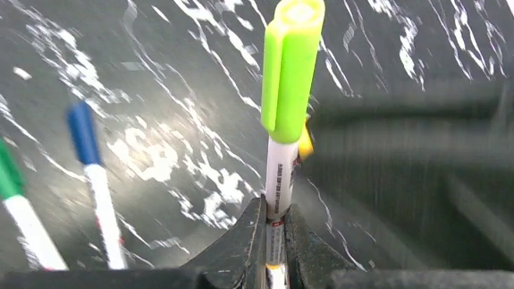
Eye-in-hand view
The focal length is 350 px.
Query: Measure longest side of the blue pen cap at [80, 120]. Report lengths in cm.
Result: 3.9 cm
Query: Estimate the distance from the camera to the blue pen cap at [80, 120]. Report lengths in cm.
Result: 22.1 cm
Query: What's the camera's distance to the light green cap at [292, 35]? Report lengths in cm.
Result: 7.9 cm
